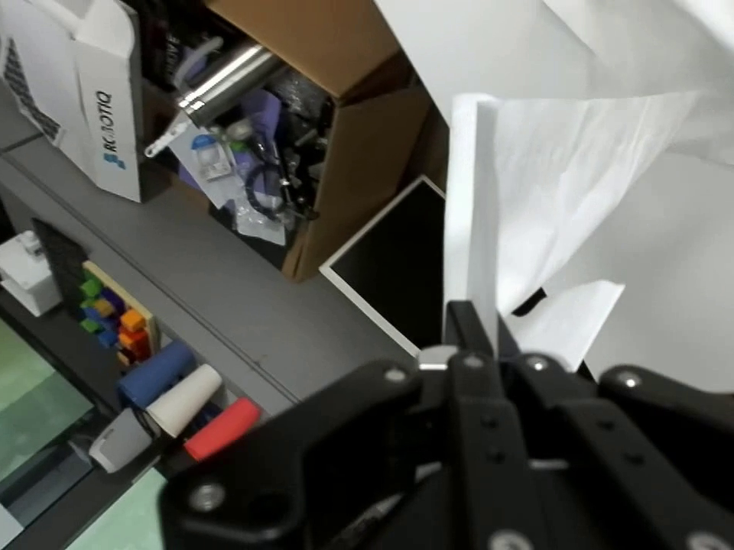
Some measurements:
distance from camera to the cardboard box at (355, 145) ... 109.0 centimetres
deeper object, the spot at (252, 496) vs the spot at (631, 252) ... the spot at (631, 252)
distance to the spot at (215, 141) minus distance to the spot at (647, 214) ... 73.8 centimetres
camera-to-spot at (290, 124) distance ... 117.1 centimetres
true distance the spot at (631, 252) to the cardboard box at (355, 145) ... 66.7 centimetres
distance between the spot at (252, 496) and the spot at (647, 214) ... 49.7 centimetres
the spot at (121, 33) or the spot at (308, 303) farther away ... the spot at (308, 303)
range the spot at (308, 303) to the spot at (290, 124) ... 42.4 centimetres
